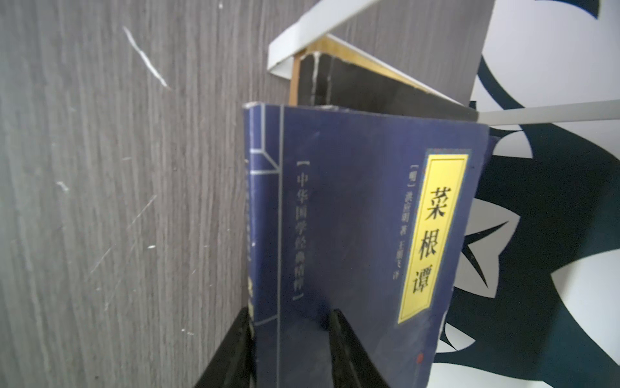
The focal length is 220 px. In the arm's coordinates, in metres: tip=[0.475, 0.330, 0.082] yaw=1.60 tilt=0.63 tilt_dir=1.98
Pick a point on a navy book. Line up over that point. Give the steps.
Navy book: pixel (362, 183)
Spot straight below the gripper: (294, 320)
Error right in the image ≈ 0.025 m
Error up in the image ≈ 0.055 m
Image right, in the arm's axes = (cos(yaw), sin(yaw)) = (cos(1.60), sin(1.60)) = (-0.029, 1.000)
Image up, in the arm's axes = (-sin(yaw), cos(yaw)) = (-1.000, -0.029)
Move = error right × image right + error up × image up = 0.025 × (-0.029, 1.000) + 0.055 × (-1.000, -0.029) = (-0.056, 0.023) m
Target = tip + move = (0.475, 0.330) + (-0.056, 0.023) = (0.419, 0.353) m
Length of the move = √((-0.056)² + 0.023²) = 0.061 m
Lined up already (within 0.02 m)? 0.061 ≥ 0.02, so no
